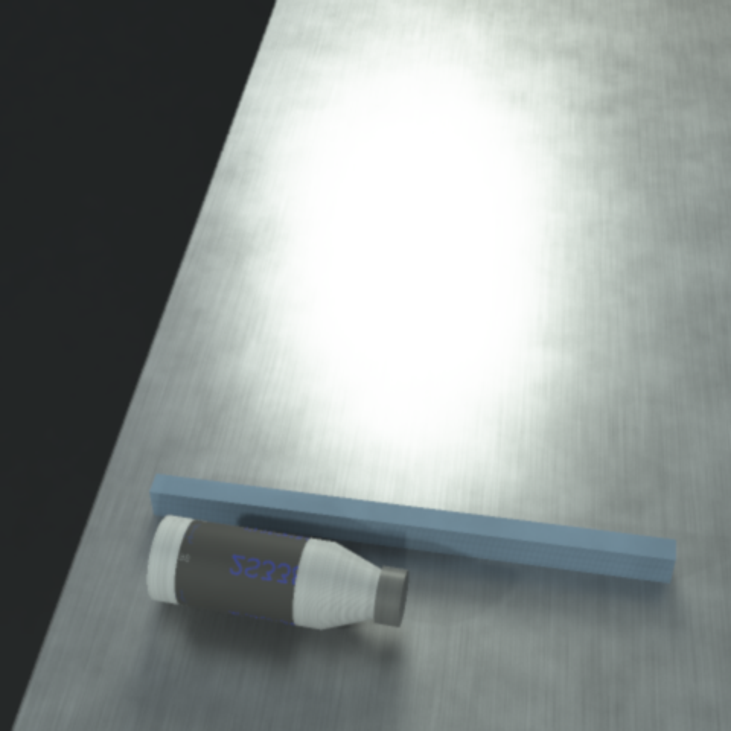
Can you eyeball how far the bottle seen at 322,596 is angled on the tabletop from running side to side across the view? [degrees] 12
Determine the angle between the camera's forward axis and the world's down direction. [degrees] 46
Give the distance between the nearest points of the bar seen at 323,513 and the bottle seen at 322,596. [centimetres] 2.3
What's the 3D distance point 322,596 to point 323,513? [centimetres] 7.0
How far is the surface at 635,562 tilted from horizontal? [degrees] 89
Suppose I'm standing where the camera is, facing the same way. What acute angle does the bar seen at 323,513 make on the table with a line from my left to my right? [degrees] 10
